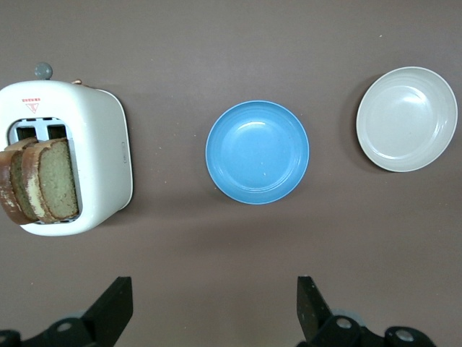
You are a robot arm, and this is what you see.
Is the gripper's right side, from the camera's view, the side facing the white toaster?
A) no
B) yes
A) no
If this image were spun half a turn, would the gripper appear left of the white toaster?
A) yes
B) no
A) yes
